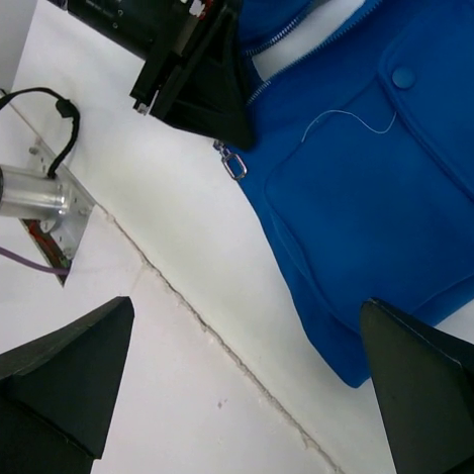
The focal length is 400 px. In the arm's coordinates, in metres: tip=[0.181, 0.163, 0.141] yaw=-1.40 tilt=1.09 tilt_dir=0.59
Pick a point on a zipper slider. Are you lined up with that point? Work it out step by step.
Zipper slider: at (228, 157)
Going straight down, the gripper lands at: (388, 294)
Gap right in the image ≈ -0.134 m
Gap up in the image ≈ 0.121 m
Image right, in the arm's axes = (cos(yaw), sin(yaw)) = (cos(-1.40), sin(-1.40)) = (0.170, -0.985)
Image up, in the arm's axes = (-sin(yaw), cos(yaw)) = (0.985, 0.170)
Move = gap right × image right + gap up × image up = -0.134 × (0.170, -0.985) + 0.121 × (0.985, 0.170) = (0.096, 0.153) m
New position = tip + move = (0.181, 0.163) + (0.096, 0.153) = (0.277, 0.316) m
Distance to move = √(0.096² + 0.153²) = 0.181 m
Lined up (within 0.02 m)? 0.181 ≥ 0.02, so no
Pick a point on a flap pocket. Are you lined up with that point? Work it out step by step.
Flap pocket: at (473, 86)
Going straight down, the gripper lands at: (388, 294)
Gap right in the image ≈ 0.062 m
Gap up in the image ≈ 0.120 m
Image right, in the arm's axes = (cos(yaw), sin(yaw)) = (cos(-1.40), sin(-1.40)) = (0.170, -0.985)
Image up, in the arm's axes = (-sin(yaw), cos(yaw)) = (0.985, 0.170)
Move = gap right × image right + gap up × image up = 0.062 × (0.170, -0.985) + 0.120 × (0.985, 0.170) = (0.129, -0.041) m
New position = tip + move = (0.181, 0.163) + (0.129, -0.041) = (0.310, 0.122) m
Distance to move = √(0.129² + (-0.041)²) = 0.135 m
Lined up (within 0.02 m)? 0.135 ≥ 0.02, so no
